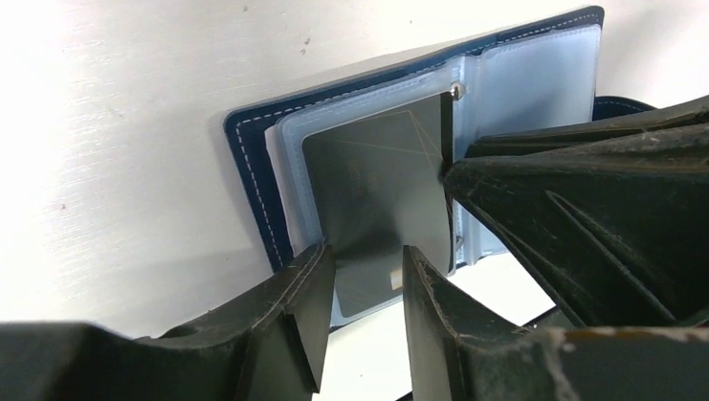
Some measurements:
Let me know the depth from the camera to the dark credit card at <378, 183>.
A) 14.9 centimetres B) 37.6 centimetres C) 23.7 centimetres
A
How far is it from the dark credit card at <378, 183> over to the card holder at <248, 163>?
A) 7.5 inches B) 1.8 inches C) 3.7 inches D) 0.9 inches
B
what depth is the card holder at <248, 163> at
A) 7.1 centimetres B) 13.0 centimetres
B
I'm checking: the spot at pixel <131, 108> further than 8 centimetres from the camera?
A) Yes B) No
A
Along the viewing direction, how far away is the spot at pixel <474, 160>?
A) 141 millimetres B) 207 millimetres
A
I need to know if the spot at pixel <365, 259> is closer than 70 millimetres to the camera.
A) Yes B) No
B
